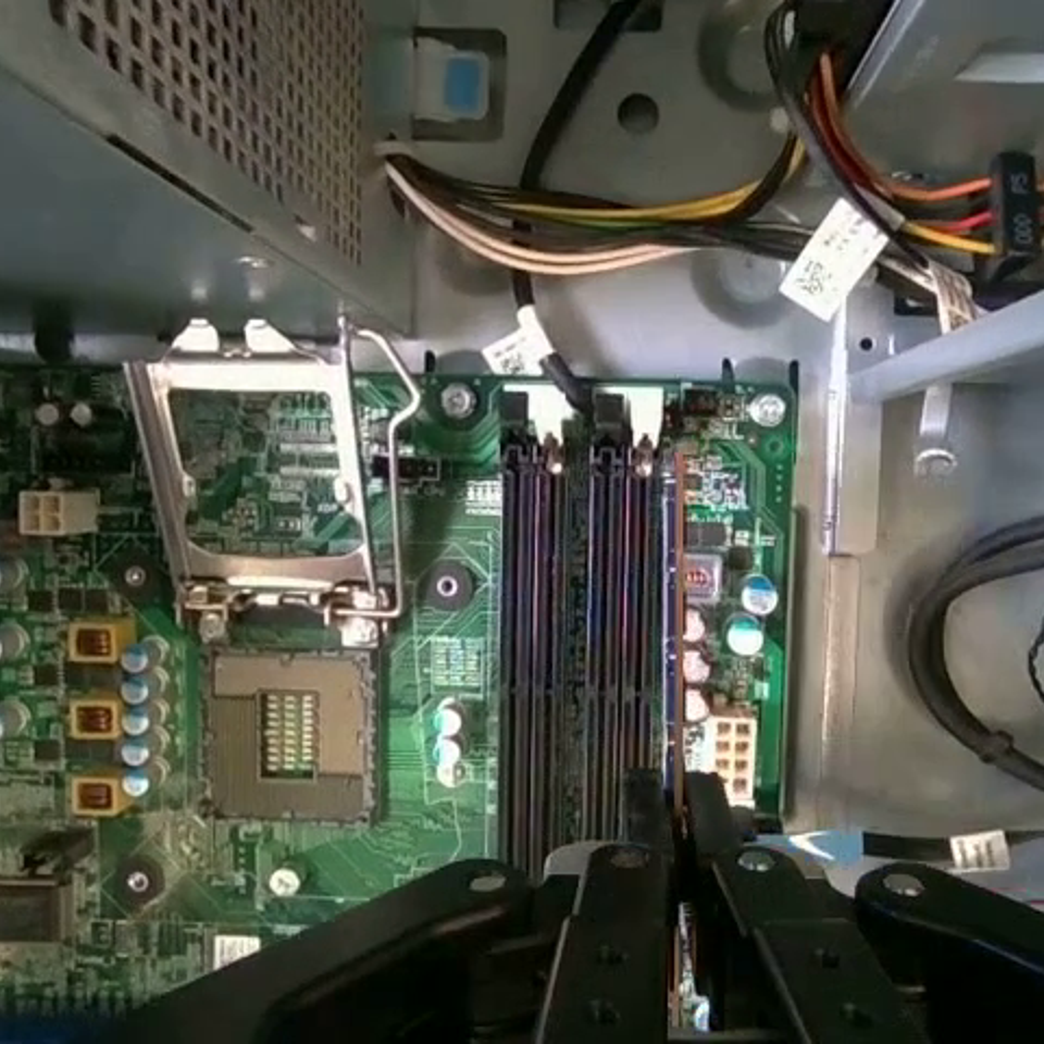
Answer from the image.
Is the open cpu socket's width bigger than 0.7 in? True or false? True
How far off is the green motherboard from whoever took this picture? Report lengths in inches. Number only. 8.1
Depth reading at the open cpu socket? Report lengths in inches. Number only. 8.1
